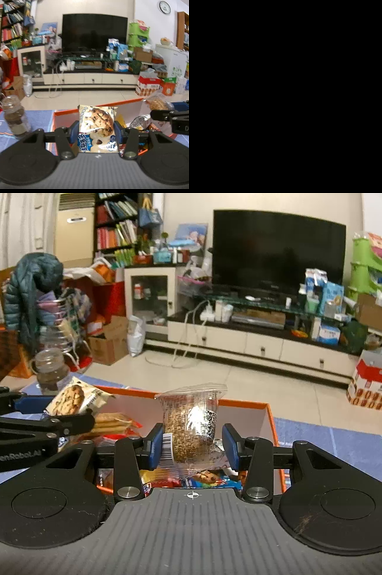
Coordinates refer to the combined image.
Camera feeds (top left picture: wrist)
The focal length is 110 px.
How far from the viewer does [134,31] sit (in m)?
1.512

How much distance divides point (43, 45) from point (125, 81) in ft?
4.225

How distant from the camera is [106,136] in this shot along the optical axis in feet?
0.420

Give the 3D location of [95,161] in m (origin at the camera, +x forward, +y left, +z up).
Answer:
(0.055, 0.000, -0.039)

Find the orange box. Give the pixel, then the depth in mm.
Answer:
[65, 113], 265 mm

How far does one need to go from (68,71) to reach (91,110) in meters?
1.331

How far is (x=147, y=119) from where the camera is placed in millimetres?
256

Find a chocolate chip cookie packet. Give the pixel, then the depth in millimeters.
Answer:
(98,126), 133 millimeters

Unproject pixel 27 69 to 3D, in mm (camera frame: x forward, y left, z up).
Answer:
(1439, 1050, 398)

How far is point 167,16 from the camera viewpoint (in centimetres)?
151.6

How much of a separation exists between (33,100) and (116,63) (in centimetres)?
123.1

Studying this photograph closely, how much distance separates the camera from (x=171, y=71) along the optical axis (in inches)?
59.38

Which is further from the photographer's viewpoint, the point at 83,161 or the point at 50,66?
the point at 50,66

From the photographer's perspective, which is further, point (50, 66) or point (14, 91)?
point (50, 66)

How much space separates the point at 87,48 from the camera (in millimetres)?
1577

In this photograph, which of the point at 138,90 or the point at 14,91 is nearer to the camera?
the point at 14,91

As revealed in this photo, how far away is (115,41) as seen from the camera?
1.467 meters

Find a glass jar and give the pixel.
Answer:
(15, 117)

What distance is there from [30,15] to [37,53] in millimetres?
847

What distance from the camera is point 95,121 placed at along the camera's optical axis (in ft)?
0.456
